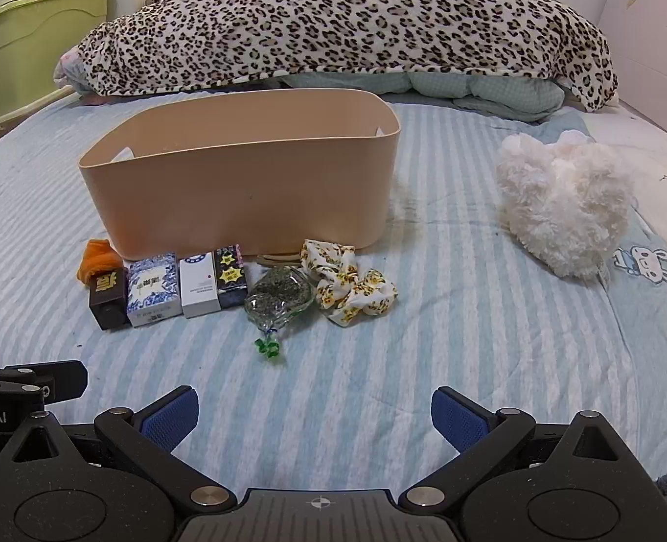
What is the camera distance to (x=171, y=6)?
74.8 cm

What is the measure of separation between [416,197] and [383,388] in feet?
0.858

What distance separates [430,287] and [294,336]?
12.8 cm

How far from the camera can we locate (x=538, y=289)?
12.47 inches

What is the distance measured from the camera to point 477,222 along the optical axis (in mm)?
391

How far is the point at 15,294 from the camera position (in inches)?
11.55

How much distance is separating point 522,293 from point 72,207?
1.861ft

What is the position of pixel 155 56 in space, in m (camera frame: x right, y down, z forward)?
(-0.460, -0.584, 0.768)

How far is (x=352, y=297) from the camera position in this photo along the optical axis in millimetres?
272

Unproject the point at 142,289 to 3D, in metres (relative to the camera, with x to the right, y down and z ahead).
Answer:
(-0.158, 0.013, 0.276)

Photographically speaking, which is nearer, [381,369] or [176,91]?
[381,369]

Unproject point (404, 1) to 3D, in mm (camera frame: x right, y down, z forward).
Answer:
(157, -586, 624)

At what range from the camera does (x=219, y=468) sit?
7.76 inches

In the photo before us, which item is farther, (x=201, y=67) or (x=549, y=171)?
(x=201, y=67)

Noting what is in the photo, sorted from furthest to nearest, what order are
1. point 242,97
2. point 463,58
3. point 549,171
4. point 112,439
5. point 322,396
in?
point 463,58 > point 242,97 > point 549,171 > point 322,396 > point 112,439

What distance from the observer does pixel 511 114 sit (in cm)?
78.2

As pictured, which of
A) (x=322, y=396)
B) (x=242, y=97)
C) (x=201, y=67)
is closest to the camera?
(x=322, y=396)

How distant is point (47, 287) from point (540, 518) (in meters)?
0.426

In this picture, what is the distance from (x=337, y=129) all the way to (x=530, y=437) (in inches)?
16.87

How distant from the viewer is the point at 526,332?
278 millimetres

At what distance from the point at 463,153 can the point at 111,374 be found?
562mm

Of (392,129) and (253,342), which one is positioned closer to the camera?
(253,342)

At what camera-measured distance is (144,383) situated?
0.238m
